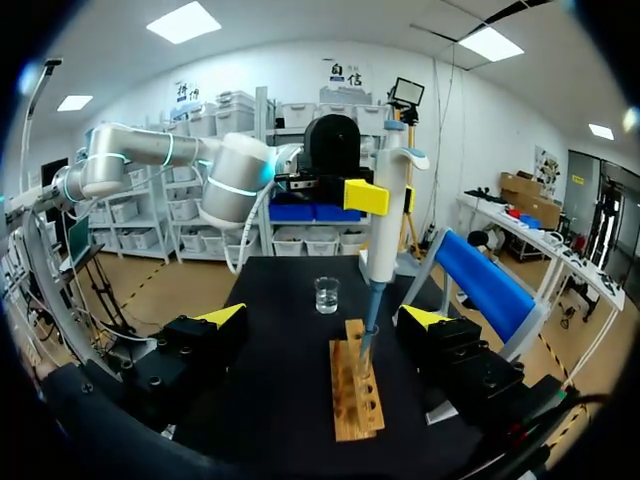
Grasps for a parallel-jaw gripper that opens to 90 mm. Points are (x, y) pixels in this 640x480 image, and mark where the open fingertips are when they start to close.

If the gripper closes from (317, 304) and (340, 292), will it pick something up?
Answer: Yes

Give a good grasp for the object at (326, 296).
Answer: [[310, 297], [343, 299]]

